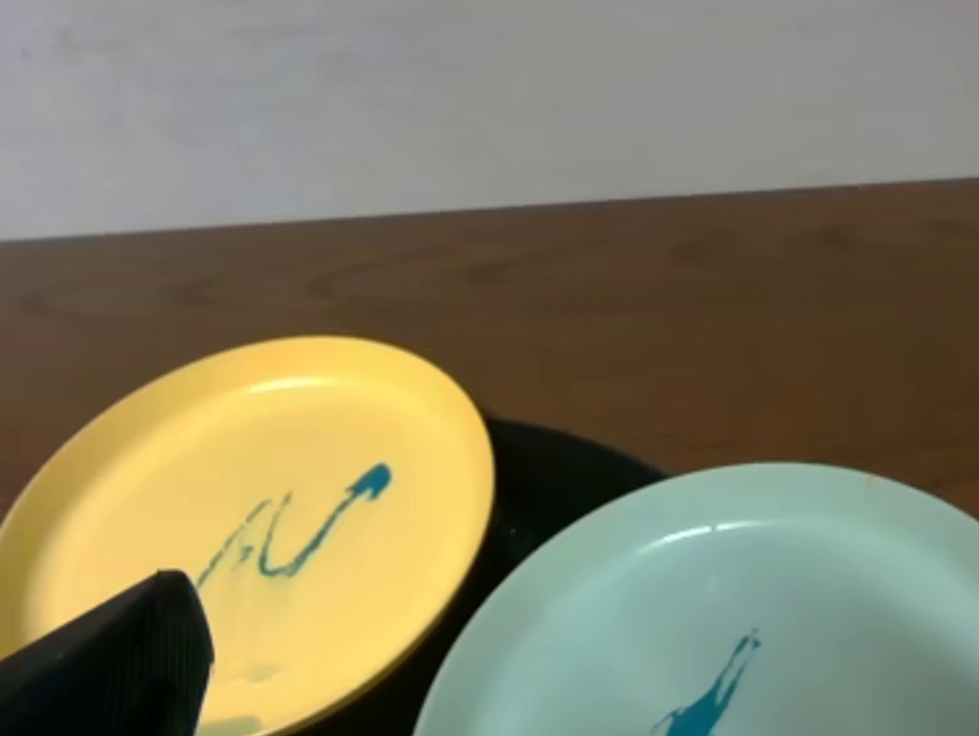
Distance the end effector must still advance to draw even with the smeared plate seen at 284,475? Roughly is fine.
About 21 cm along the axis.
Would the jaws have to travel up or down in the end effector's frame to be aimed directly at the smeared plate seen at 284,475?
It's down in the gripper's frame.
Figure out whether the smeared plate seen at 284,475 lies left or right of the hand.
Pretty sure it's left.
